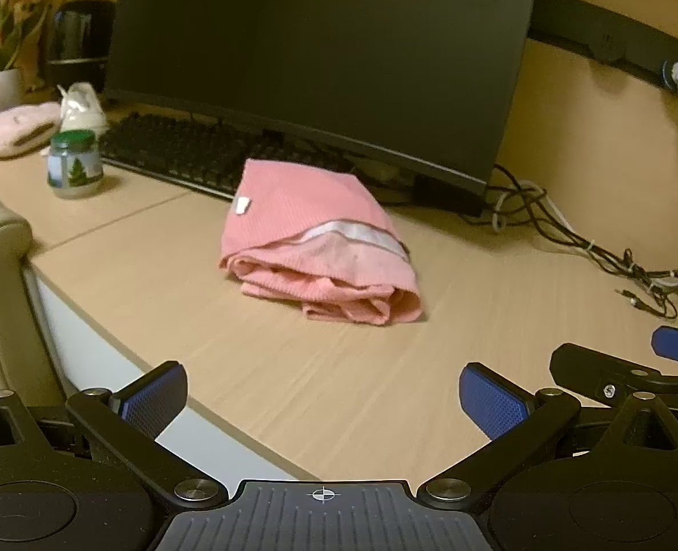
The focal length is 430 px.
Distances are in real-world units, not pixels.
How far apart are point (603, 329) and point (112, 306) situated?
1.852 feet

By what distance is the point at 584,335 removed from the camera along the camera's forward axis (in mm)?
452

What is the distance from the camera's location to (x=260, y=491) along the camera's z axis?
6.2cm

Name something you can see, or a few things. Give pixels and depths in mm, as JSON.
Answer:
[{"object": "big monitor", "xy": [320, 22], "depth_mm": 521}]

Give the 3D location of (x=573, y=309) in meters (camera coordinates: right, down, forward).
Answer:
(0.304, 0.046, 0.496)

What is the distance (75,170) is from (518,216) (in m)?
0.689

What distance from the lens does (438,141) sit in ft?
1.681

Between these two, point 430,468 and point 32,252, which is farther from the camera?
point 32,252

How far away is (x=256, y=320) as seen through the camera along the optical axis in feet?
1.286

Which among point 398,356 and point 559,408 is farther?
point 398,356

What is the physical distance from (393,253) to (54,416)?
14.68 inches

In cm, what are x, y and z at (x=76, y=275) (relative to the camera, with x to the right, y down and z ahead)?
(-27.9, 0.2, 39.8)

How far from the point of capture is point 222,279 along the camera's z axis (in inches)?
17.26

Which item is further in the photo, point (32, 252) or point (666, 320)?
point (666, 320)

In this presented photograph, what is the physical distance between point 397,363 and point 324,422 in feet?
0.313

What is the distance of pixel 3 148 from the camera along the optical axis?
61.0cm

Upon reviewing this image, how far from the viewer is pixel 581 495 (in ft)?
0.179

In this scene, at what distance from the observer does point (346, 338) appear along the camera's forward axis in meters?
0.393
